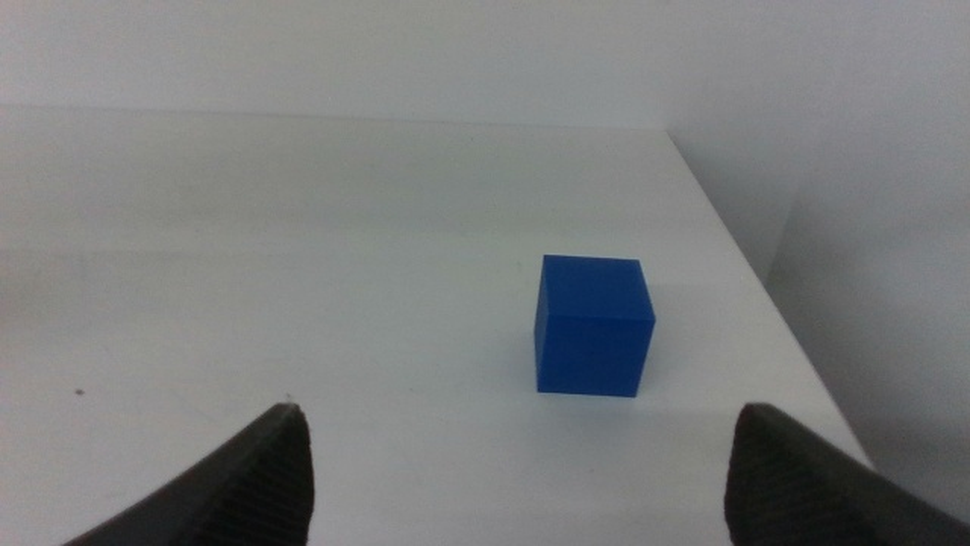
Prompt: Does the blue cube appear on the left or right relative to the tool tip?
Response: right

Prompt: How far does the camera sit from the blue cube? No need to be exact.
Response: 306 mm

